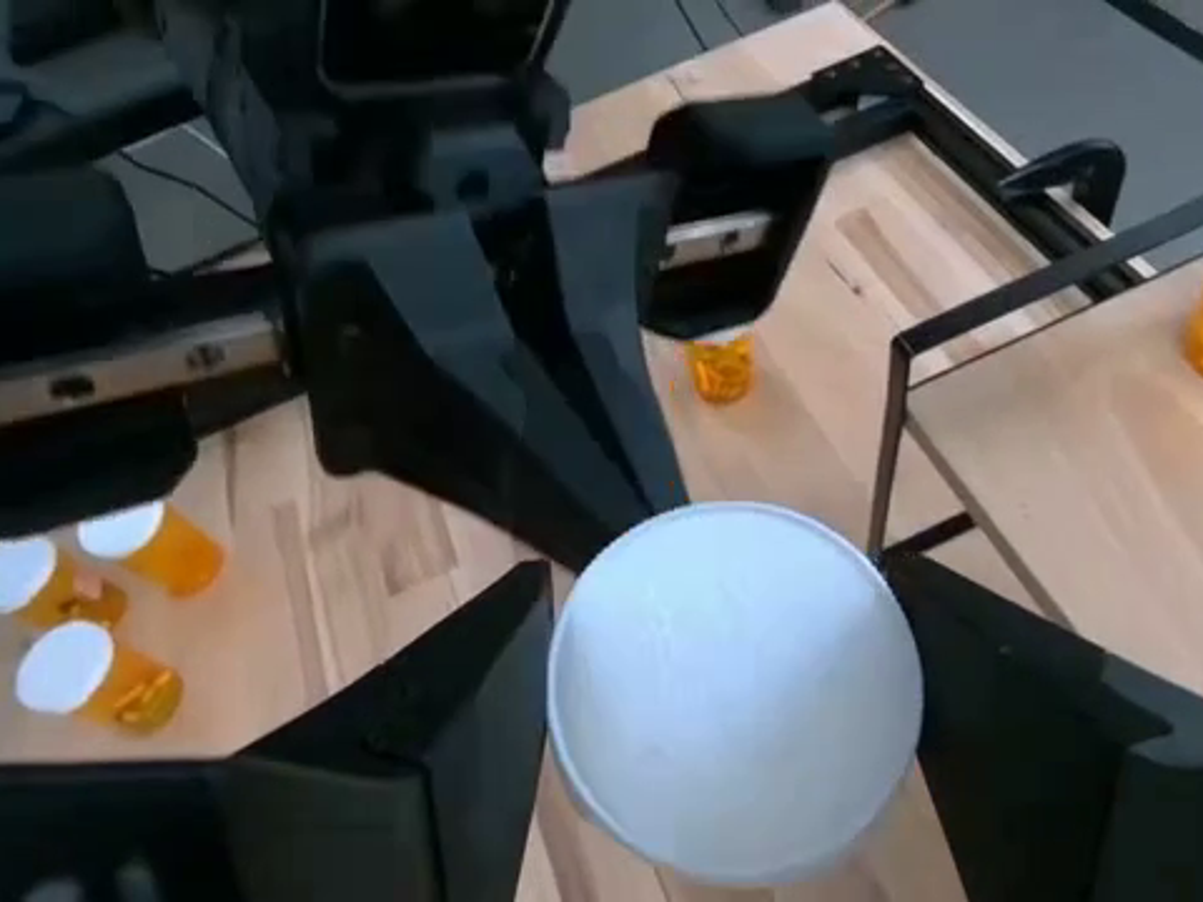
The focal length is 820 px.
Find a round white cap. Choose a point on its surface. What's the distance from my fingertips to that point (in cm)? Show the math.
Where the fingertips would meet: at (732, 591), depth: about 10.9 cm
Round white cap: at (738, 680), depth: about 9.2 cm
Forward = object depth - fingertip depth = 9.2 - 10.9 = -1.7 cm
Right of the fingertips: about -0.1 cm
Down from the fingertips: about 0.7 cm
Straight-line distance = sqrt(forward^2 + right^2 + down^2) = sqrt((-1.7)^2 + (-0.1)^2 + 0.7^2) = 1.8 cm
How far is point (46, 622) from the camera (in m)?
0.447
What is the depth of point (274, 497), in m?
0.512
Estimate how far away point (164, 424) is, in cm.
14.2
